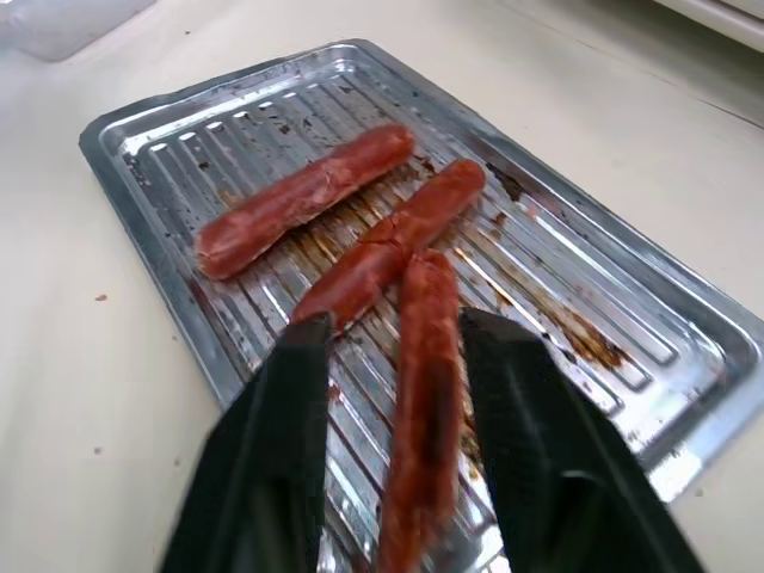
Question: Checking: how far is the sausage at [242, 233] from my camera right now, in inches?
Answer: ~6.0 inches

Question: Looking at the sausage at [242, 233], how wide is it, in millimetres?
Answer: ~16 millimetres

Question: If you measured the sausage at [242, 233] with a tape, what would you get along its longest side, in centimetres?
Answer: ~9.1 centimetres

